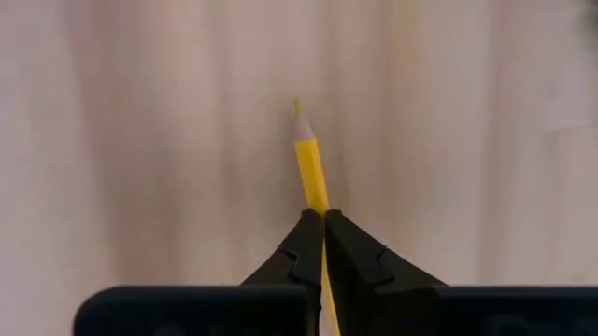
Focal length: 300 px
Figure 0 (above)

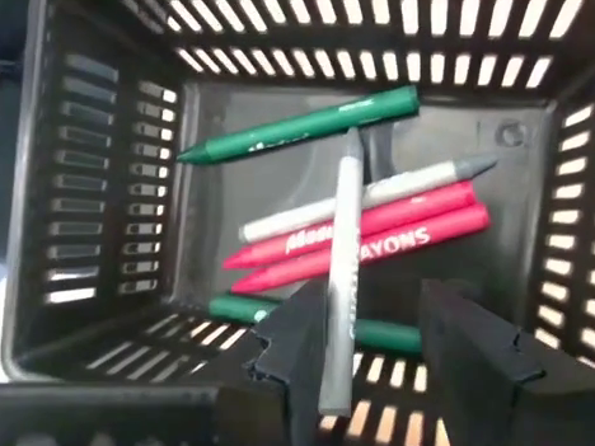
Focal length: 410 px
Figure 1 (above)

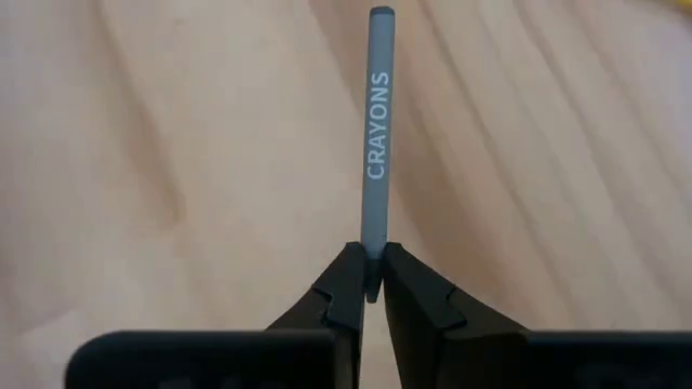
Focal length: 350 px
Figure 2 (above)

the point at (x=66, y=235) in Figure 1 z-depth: 12.8 cm
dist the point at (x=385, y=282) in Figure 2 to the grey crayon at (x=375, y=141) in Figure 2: 3.9 cm
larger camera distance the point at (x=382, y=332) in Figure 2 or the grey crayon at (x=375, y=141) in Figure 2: the point at (x=382, y=332) in Figure 2
